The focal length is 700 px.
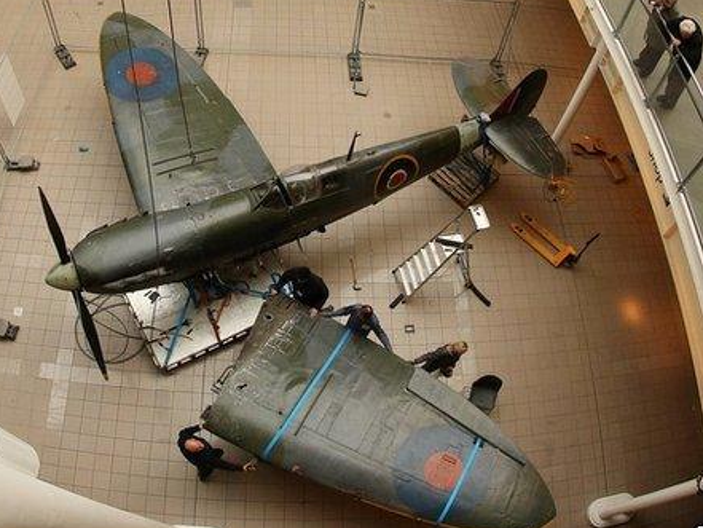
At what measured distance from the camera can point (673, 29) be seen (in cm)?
791

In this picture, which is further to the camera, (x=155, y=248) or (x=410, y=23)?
(x=410, y=23)

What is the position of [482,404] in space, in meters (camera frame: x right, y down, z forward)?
(1.68, 1.81, 9.12)

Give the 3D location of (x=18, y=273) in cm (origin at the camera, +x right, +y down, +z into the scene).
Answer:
(-477, 14, 976)

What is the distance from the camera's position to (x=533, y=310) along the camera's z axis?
1031 centimetres

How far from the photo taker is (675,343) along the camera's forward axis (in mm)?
10297

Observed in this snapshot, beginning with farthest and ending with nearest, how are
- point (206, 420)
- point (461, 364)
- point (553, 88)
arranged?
1. point (553, 88)
2. point (461, 364)
3. point (206, 420)

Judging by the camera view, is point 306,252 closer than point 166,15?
Yes

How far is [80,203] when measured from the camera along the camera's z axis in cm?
1040

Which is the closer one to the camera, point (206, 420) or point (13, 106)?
point (206, 420)

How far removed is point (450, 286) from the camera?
1036 centimetres

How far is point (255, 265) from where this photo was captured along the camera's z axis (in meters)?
9.91

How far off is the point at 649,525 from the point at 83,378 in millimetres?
7504

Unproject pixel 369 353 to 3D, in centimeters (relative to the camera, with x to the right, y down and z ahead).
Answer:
(21, 107, 844)

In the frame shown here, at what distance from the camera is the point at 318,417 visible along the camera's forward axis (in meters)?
7.88

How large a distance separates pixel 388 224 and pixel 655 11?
4.62 metres

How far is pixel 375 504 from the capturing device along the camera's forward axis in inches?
308

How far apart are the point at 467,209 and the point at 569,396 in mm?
3230

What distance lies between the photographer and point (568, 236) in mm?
11037

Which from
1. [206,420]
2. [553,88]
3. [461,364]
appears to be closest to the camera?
[206,420]

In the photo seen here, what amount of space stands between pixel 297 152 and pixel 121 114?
2.84m

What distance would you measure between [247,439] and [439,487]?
2.15 meters

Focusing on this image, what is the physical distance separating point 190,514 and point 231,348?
2.20 m
